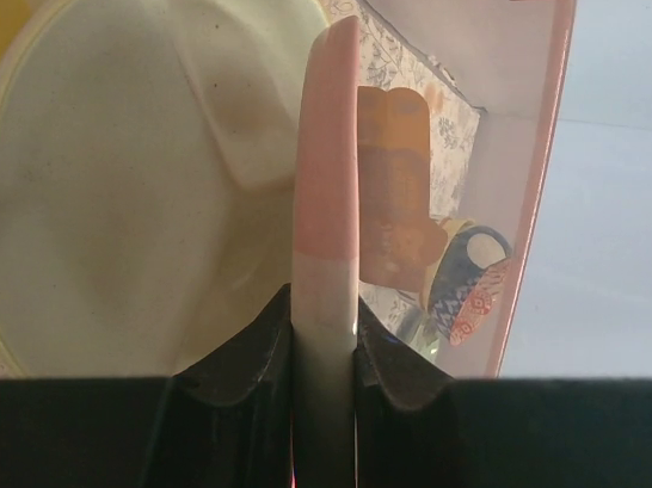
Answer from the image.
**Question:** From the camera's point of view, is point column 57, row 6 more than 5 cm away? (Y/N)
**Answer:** Y

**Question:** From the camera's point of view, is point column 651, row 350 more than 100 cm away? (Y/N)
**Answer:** N

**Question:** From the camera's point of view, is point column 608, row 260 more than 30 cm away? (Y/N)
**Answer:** Y

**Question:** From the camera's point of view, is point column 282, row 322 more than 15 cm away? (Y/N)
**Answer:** N

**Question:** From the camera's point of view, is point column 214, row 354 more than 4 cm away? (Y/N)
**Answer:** Y

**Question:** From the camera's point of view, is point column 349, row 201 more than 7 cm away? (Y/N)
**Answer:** Y

